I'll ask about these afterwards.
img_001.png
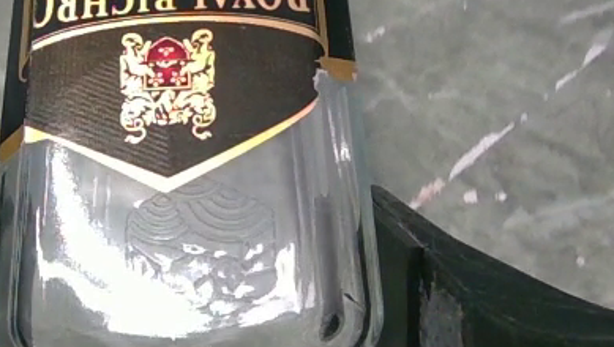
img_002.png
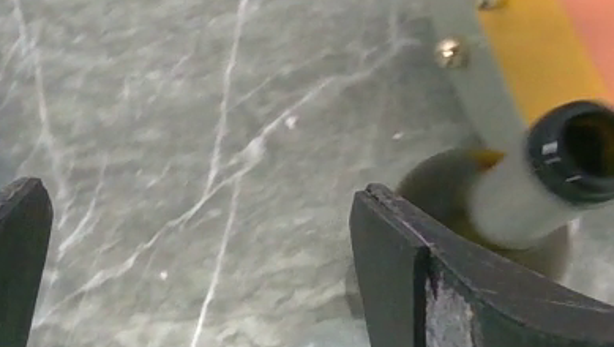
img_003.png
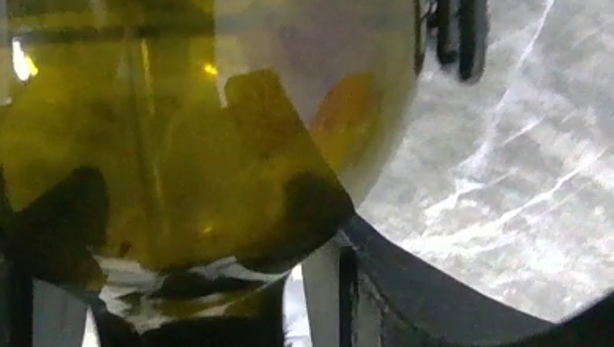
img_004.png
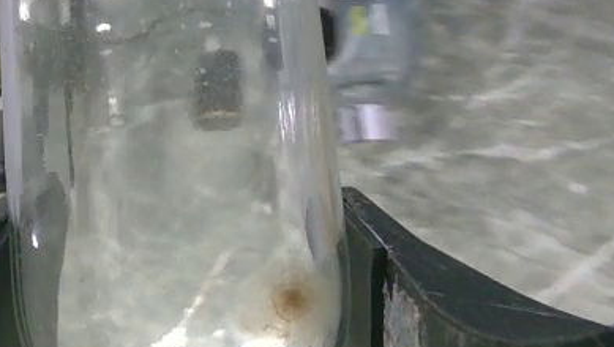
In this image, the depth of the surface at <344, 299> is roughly 12 cm.
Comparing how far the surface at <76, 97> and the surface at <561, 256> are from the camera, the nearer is the surface at <76, 97>.
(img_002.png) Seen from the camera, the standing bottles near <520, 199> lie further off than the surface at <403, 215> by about 9 cm.
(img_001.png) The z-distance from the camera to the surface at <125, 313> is 10 cm.
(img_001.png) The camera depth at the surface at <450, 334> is 9 cm.
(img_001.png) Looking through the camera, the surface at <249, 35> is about 12 cm away.
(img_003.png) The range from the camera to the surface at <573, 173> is 26 cm.
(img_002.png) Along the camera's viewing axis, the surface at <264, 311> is 46 cm out.
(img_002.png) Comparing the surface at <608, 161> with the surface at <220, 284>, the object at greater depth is the surface at <220, 284>.
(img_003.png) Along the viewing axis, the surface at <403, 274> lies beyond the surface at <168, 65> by 2 cm.
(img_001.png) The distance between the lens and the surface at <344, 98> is 12 cm.
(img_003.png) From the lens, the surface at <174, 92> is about 8 cm away.
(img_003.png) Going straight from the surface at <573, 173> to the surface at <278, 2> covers 21 cm.
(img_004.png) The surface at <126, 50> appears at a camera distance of 11 cm.
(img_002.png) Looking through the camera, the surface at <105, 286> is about 46 cm away.
